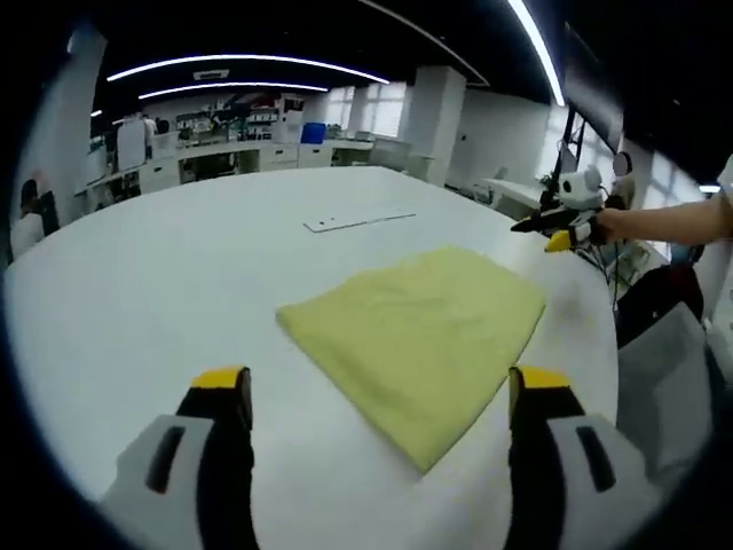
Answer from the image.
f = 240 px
Looking at this photo, what's the depth of the white table at (172, 287) (mm)? 238 millimeters
What's the camera's distance to the yellow garment at (418, 327) (mm)? 262 millimeters
If I'm looking through this camera, how far away is the thin pale strip at (357, 220) (mm)? 509 millimeters
Not the pixel distance, the real one: how far is the thin pale strip at (357, 220) from the yellow garment at (418, 327) (mm)? 311 millimeters
How far away from the viewer does pixel (367, 148) sit (mm)? 2851 millimeters
Determine whether pixel (400, 429) is positioned at a distance of less than 70 millimeters from the camera. Answer yes or no. no
Camera distance of pixel (551, 327) (mm)? 297 millimeters
depth check: pixel (376, 143) vs pixel (293, 246), which is farther pixel (376, 143)
